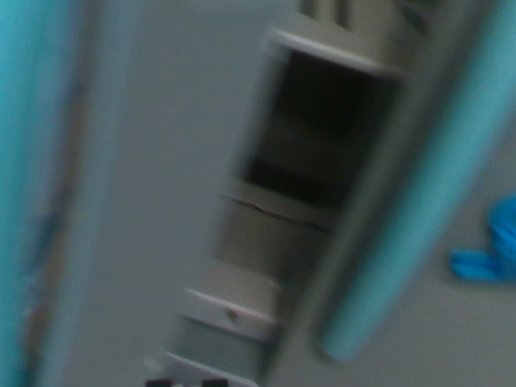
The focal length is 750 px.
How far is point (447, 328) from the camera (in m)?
0.364
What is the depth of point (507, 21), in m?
0.256
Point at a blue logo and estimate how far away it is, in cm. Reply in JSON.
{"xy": [514, 246], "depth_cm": 31.8}
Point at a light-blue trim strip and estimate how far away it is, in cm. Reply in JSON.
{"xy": [445, 153], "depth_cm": 28.1}
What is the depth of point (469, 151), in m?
0.279
